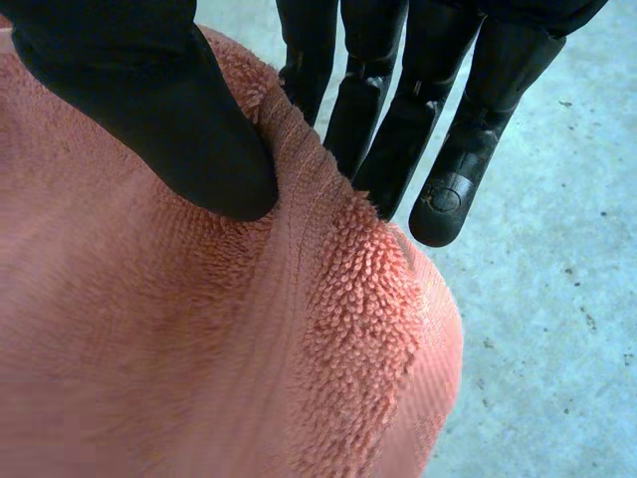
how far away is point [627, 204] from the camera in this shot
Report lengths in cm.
About 63 cm
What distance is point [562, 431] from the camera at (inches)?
About 21 in
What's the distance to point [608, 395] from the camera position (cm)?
About 55 cm
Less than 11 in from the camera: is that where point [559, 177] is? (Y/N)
N
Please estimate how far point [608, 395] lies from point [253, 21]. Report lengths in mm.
About 799 mm
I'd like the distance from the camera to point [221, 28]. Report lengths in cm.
About 66 cm
